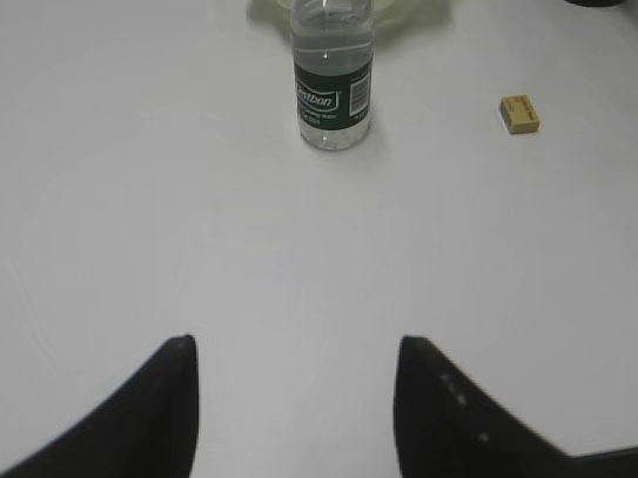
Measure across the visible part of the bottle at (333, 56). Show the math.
Physical size ≈ 5.4 cm
Edge pixels: (294, 56), (371, 56)
Apparent size = 371 - 294 = 77 px
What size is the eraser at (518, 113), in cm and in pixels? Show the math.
Physical size ≈ 3.3 cm
Edge pixels: (511, 97), (527, 133)
Apparent size = sqrt((527 - 511)^2 + (133 - 97)^2) = 39 px
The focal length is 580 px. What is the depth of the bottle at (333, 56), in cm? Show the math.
Distance from the camera = focal length * physical size / apparent size = 580 * 5.4 / 77 = 40.7 cm
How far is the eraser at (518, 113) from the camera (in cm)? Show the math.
Distance from the camera = focal length * physical size / apparent size = 580 * 3.3 / 39 = 49.1 cm
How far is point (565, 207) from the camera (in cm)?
41.4
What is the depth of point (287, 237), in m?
0.414
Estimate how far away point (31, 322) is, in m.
0.387
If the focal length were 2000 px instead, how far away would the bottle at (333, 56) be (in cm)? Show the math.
Distance from the camera = focal length * physical size / apparent size = 2000 * 5.4 / 77 = 140.3 cm
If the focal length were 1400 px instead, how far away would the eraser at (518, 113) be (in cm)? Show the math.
Distance from the camera = focal length * physical size / apparent size = 1400 * 3.3 / 39 = 118.5 cm
